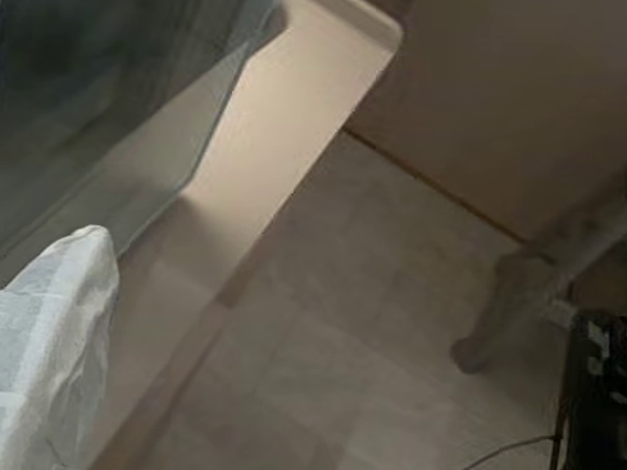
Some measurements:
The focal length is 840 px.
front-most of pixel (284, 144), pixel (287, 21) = Pixel (284, 144)
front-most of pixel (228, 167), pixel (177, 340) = Pixel (177, 340)
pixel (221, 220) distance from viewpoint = 68.4 cm
